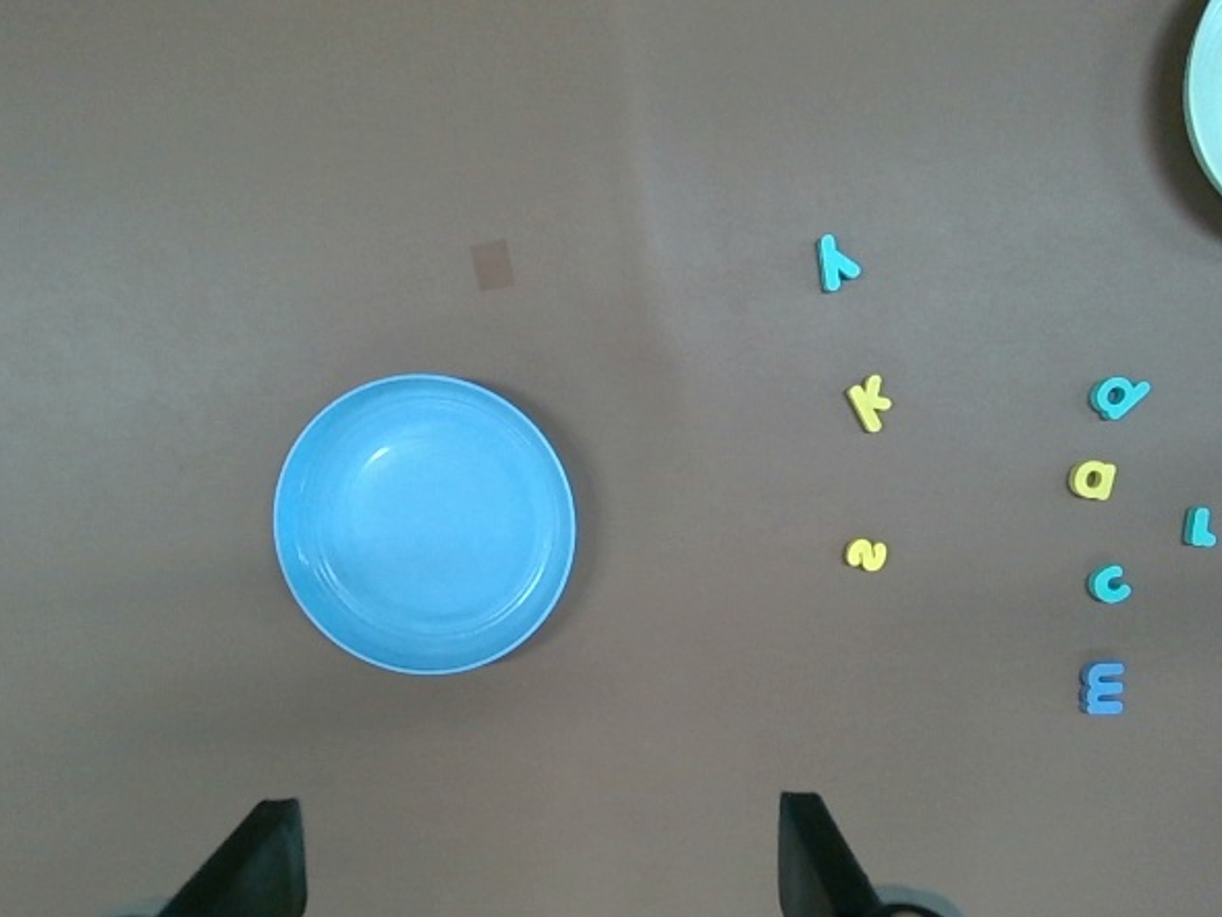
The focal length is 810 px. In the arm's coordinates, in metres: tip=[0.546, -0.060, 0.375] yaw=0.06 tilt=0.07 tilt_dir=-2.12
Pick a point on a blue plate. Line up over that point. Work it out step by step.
Blue plate: at (426, 509)
Where the gripper would land: (602, 518)
Error right in the image: about -0.119 m
Error up in the image: about 0.009 m
Image right, in the arm's axes = (cos(yaw), sin(yaw)) = (cos(0.06), sin(0.06)) = (0.998, 0.060)
Image up, in the arm's axes = (-sin(yaw), cos(yaw)) = (-0.060, 0.998)
Move = error right * image right + error up * image up = -0.119 * (0.998, 0.060) + 0.009 * (-0.060, 0.998) = (-0.119, 0.002) m
New position = tip + move = (0.546, -0.060) + (-0.119, 0.002) = (0.427, -0.058) m
Distance to move = sqrt((-0.119)^2 + 0.002^2) = 0.119 m
Already lined up (within 0.02 m)? 0.119 >= 0.02, so no
